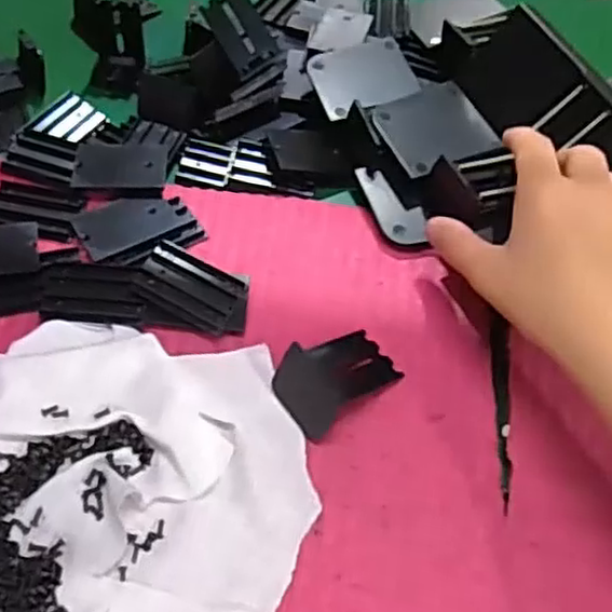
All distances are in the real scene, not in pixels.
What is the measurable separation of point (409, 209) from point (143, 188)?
158 millimetres

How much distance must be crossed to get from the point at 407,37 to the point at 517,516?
1.139 feet

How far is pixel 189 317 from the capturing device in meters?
0.39

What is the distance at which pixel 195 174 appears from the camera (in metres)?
0.46

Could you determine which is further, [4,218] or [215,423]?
[4,218]

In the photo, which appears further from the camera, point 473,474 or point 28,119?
point 28,119

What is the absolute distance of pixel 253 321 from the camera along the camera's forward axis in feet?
1.34

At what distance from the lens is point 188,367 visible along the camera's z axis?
378 mm

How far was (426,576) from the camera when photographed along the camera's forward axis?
13.66 inches

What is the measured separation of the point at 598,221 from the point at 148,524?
0.797 ft

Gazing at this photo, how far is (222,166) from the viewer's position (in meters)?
0.46

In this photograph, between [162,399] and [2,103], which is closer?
[162,399]

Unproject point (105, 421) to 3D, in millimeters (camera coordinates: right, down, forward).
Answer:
(-97, 55, 363)

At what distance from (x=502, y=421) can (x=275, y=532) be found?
0.13 metres

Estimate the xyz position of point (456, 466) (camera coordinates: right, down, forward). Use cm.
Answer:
(7.1, 7.5, 37.5)

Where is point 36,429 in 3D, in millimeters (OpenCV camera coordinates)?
(-128, 58, 356)

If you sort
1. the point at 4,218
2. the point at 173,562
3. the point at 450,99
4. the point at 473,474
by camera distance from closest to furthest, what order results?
the point at 173,562 → the point at 473,474 → the point at 4,218 → the point at 450,99

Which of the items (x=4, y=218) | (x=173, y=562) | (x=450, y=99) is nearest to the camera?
(x=173, y=562)

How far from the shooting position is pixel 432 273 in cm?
43.3

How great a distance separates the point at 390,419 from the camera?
0.38 m

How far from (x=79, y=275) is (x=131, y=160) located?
8.4cm

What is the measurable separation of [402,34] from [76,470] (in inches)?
15.17

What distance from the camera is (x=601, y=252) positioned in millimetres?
343
